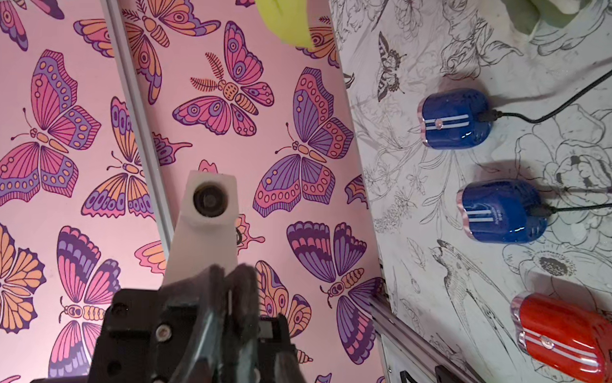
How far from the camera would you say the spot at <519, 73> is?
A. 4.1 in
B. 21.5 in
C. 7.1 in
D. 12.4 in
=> D
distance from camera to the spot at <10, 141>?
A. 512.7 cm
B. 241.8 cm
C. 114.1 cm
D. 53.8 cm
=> D
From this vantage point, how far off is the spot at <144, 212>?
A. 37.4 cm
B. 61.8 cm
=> B
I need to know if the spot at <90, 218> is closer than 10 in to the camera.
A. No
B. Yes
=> A
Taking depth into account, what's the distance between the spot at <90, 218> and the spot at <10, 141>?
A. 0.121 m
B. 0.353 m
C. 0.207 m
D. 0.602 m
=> C
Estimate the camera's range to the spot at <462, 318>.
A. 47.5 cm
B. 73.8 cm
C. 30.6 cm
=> A
